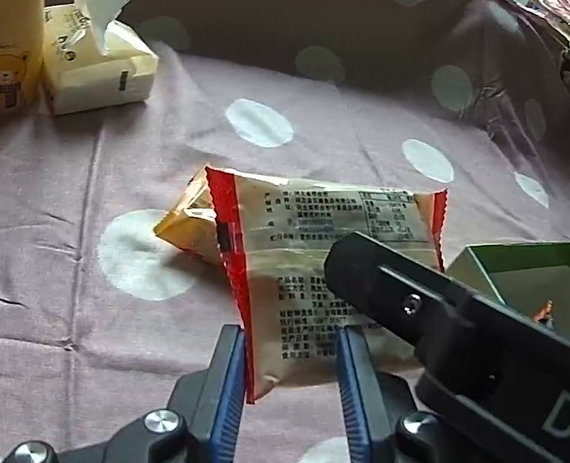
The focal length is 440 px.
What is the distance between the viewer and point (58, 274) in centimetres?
23.1

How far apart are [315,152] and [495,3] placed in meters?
0.470

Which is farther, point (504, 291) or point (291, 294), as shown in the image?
point (504, 291)

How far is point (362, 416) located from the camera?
0.263 feet

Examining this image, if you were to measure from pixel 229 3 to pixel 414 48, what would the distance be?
269mm

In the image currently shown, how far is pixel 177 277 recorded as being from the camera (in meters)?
0.264

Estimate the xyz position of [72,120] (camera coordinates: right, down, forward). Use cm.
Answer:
(-17.2, -8.9, 31.8)

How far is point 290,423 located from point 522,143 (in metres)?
0.573

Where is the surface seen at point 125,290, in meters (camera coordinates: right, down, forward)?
(-0.093, 0.034, 0.243)

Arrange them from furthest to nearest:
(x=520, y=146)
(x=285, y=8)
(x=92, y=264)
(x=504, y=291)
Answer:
(x=520, y=146) > (x=285, y=8) > (x=504, y=291) > (x=92, y=264)

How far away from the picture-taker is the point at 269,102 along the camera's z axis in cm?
43.8

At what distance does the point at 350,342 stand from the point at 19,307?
191mm

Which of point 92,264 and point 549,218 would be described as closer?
point 92,264

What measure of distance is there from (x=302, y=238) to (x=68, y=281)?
0.164 m

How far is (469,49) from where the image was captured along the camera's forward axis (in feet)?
1.904

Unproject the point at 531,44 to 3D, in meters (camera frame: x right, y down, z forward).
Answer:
(0.413, -0.316, 0.609)

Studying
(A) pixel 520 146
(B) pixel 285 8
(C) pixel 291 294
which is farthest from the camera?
(A) pixel 520 146

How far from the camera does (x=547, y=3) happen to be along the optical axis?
72.1 centimetres

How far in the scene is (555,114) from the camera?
0.667 m

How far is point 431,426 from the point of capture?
7.2 cm

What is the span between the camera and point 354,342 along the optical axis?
10.7 centimetres

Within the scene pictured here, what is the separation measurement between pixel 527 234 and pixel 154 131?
41.0 cm

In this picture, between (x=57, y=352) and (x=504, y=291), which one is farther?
(x=504, y=291)
